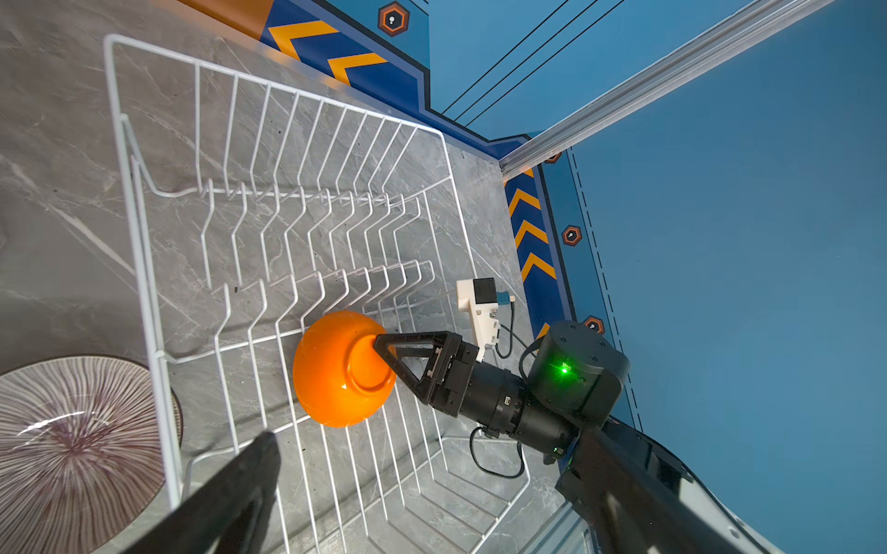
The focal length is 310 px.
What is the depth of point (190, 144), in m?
0.32
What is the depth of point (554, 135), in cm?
71.9
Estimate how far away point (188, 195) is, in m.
0.31
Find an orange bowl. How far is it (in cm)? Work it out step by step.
Location: (343, 377)
Opposite edges: (293, 379), (383, 360)
Span in pixels = √((383 - 293)² + (379 - 360)²) = 92 px
Real span ≈ 8.7 cm
Depth = focal length · real span / span in pixels = 310 · 8.7 / 92 = 29.3 cm
